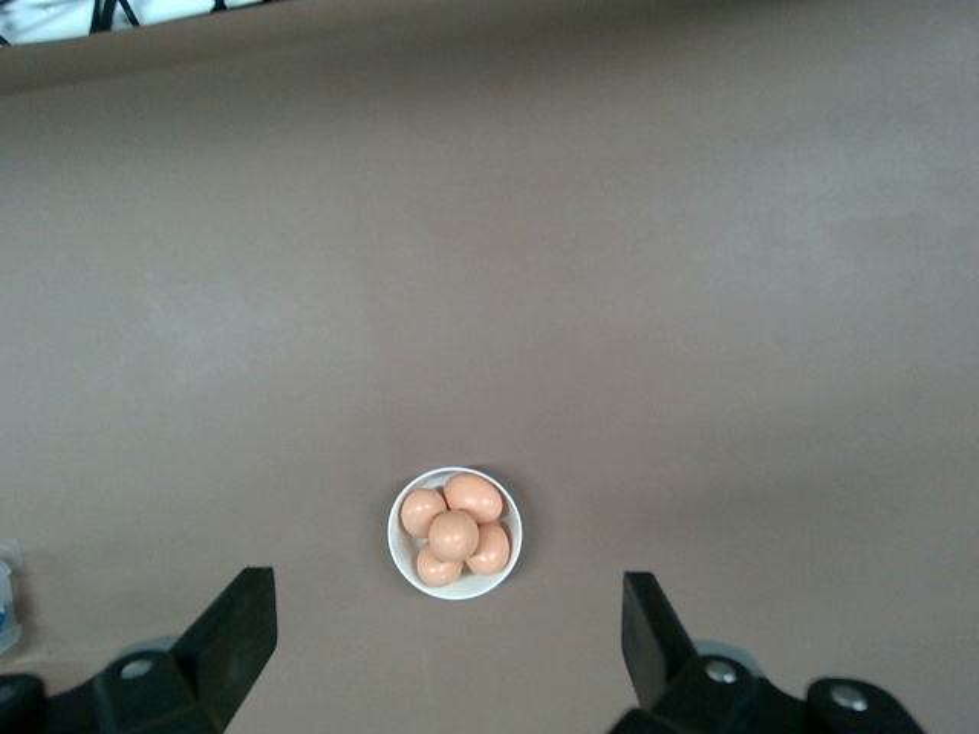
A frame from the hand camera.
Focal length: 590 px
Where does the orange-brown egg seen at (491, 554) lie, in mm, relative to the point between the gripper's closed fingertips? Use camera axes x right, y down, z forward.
[10, 102, 352]

